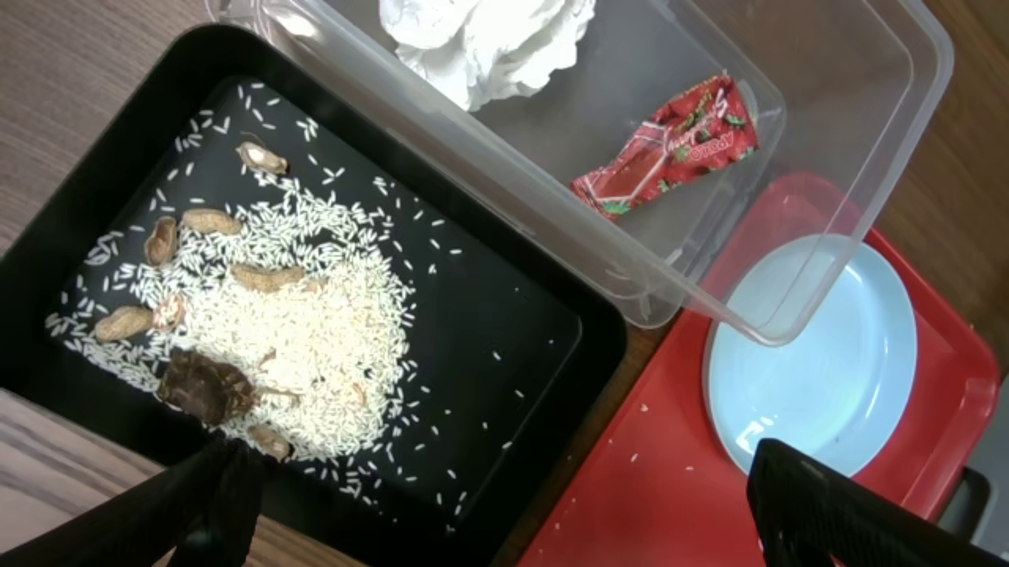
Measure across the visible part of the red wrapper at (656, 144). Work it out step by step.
True size ≈ 4.2 cm
Edge pixels: (646, 123), (677, 185)
Apparent size = √((677 − 646)² + (185 − 123)²) = 69 px
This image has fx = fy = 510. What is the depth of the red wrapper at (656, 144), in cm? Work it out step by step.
Distance = focal length × true size ÷ apparent size = 510 × 4.2 ÷ 69 = 31.0 cm
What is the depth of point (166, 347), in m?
0.262
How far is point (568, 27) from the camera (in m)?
0.266
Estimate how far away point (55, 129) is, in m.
0.245
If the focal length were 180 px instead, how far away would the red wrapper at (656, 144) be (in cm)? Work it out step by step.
Distance = focal length × true size ÷ apparent size = 180 × 4.2 ÷ 69 = 11.0 cm
